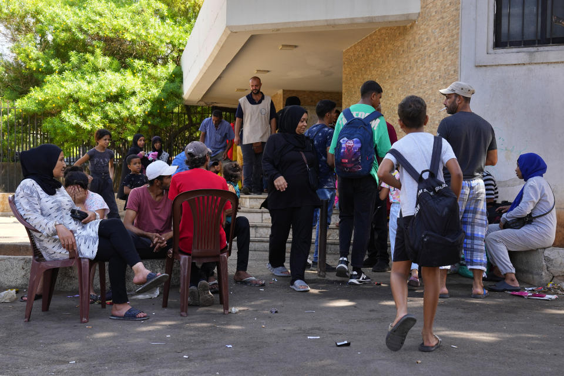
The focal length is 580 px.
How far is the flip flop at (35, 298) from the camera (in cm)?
530.1
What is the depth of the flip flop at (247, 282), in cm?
610.2
